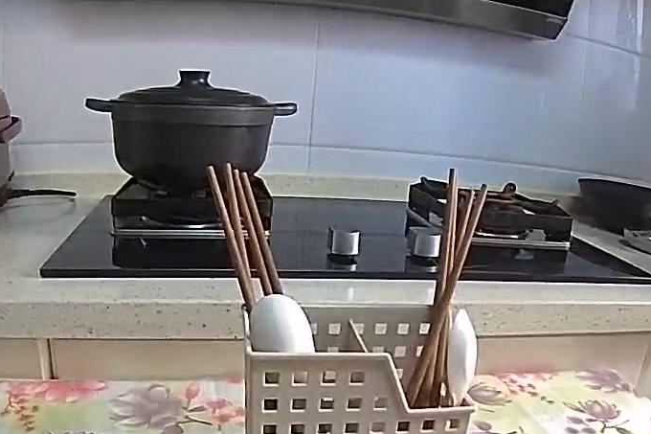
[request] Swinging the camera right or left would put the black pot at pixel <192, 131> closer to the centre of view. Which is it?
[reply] left
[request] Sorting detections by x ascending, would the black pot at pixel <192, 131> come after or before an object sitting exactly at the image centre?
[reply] before
